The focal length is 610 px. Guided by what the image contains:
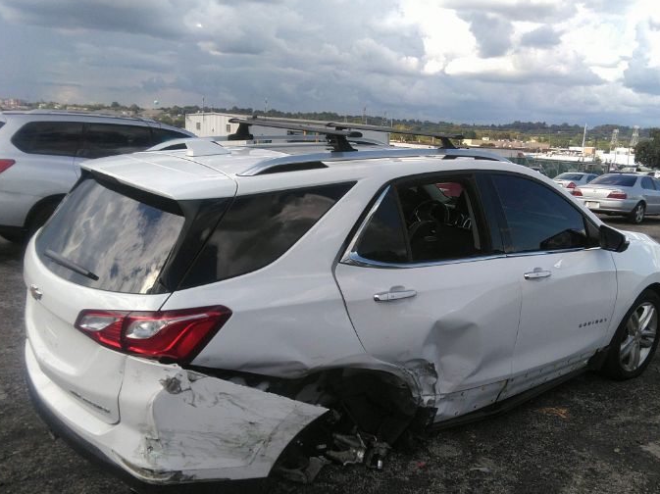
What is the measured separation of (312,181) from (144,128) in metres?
6.77

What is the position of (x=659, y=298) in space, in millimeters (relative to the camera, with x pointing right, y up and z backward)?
(2622, -408, -4733)

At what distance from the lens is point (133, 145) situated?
28.5ft

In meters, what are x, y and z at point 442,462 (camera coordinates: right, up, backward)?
(0.62, -1.18, -3.29)

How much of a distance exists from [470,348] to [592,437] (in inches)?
46.9

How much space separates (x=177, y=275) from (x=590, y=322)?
2887mm

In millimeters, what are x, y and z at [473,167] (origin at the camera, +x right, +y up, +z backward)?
(827, 461, -3506)

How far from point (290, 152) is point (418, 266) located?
2.92 feet

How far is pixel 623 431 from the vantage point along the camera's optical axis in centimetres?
376

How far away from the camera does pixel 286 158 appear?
2.86m

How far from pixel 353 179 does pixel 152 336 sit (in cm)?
119

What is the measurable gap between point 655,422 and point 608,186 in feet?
48.7

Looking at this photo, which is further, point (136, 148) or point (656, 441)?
point (136, 148)

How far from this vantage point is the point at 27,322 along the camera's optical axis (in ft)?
10.2

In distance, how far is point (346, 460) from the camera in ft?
10.00

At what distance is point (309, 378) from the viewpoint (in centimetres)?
260

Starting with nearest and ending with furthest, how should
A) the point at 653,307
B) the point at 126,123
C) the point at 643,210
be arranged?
1. the point at 653,307
2. the point at 126,123
3. the point at 643,210

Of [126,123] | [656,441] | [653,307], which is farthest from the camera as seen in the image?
[126,123]

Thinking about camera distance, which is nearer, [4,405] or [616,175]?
[4,405]

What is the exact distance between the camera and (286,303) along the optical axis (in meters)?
2.49

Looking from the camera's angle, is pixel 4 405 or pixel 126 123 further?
pixel 126 123

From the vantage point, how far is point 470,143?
5.71m

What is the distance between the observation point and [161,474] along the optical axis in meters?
2.26
